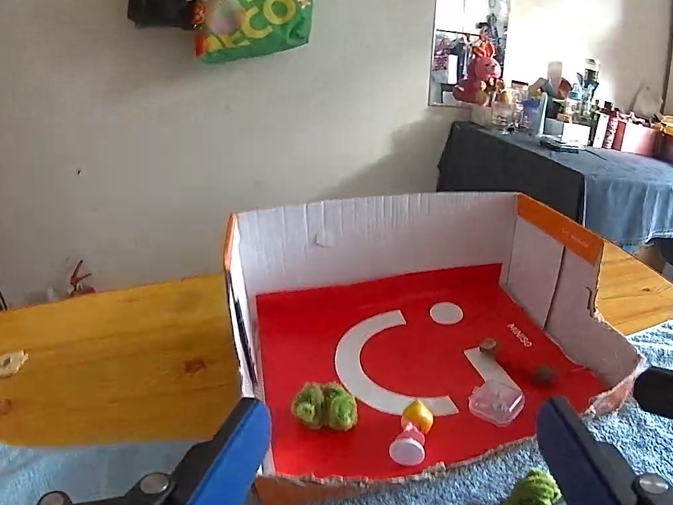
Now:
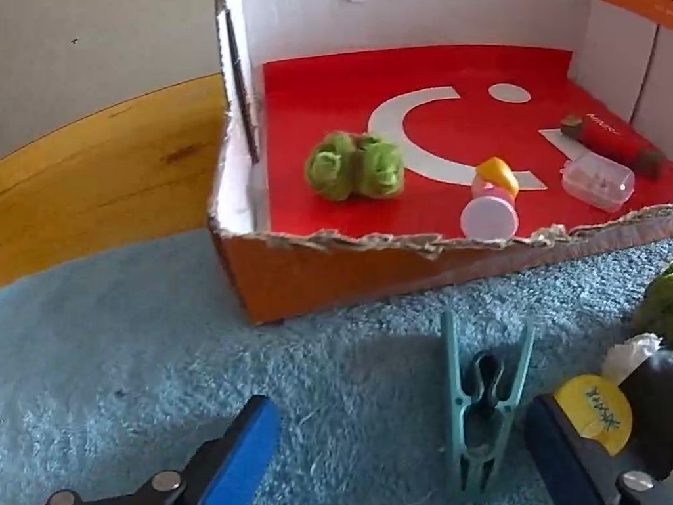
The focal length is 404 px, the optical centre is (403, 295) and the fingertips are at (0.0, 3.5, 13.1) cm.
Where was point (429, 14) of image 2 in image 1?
[383, 251]
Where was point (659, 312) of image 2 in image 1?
[518, 503]
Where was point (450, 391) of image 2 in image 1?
out of view
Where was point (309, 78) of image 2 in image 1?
[292, 308]
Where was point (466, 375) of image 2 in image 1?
out of view
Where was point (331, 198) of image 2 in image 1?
[309, 427]
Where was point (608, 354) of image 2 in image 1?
out of view
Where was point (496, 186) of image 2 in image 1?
[414, 426]
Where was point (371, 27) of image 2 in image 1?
[338, 266]
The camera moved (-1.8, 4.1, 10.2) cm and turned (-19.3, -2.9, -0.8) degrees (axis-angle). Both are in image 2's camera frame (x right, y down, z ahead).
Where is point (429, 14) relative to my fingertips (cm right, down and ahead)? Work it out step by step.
In image 1: (383, 251)
Lens distortion: too large to triangulate
Estimated depth ≈ 24.1 cm
Right of the camera ≈ 1.9 cm
Down from the camera ≈ -20.4 cm
Offset = (right, down, depth) - fingertips = (1.9, -20.4, 24.1) - (0.0, 3.5, 13.1) = (1.9, -23.9, 11.0) cm
If I closed now, would that point be between the fingertips? no
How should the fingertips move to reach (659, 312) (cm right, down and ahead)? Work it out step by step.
In image 1: (518, 503)
Lens distortion: too large to triangulate
Estimated depth ≈ 12.6 cm
Right of the camera ≈ 9.4 cm
Down from the camera ≈ 0.6 cm
Offset = (right, down, depth) - fingertips = (9.4, 0.6, 12.6) - (0.0, 3.5, 13.1) = (9.4, -2.9, -0.5) cm
If I closed now, would that point be between the fingertips? no
